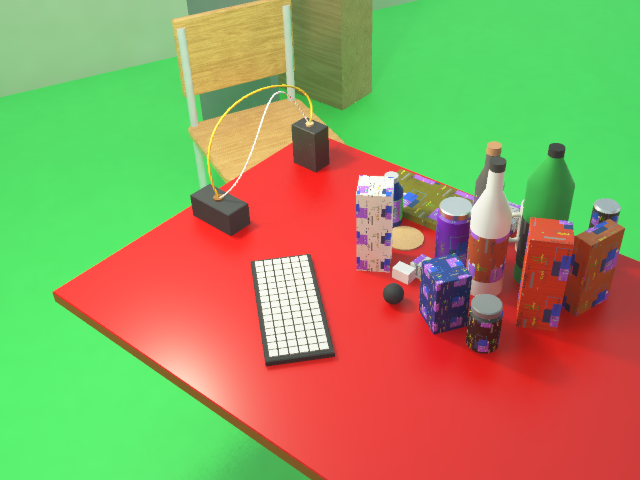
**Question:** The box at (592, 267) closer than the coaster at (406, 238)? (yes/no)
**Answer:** yes

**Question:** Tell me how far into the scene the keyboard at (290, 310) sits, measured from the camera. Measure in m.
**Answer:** 1.59

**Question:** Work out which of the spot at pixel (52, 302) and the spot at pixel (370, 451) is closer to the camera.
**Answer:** spot at pixel (370, 451)

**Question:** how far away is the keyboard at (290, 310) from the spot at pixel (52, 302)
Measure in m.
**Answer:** 1.51

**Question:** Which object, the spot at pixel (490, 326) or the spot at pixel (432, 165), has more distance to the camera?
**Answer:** spot at pixel (432, 165)

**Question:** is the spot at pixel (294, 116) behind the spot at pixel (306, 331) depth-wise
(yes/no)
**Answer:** yes

